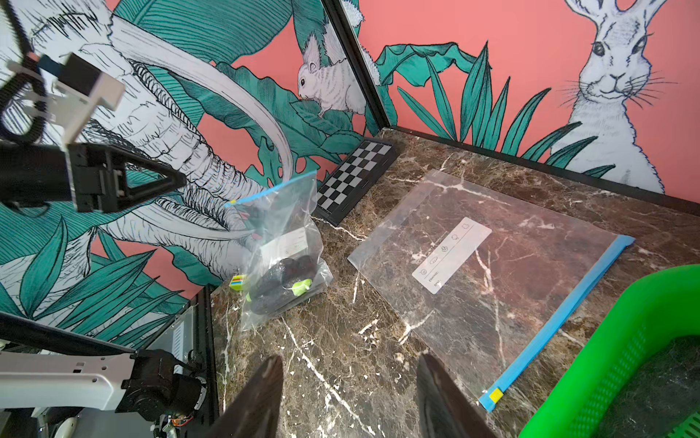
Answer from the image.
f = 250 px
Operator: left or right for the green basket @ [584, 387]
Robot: Right!
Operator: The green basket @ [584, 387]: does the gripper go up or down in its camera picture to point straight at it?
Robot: Down, in the camera frame.
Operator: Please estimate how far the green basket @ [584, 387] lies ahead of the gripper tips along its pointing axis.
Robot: 2.3 in from the fingertips.
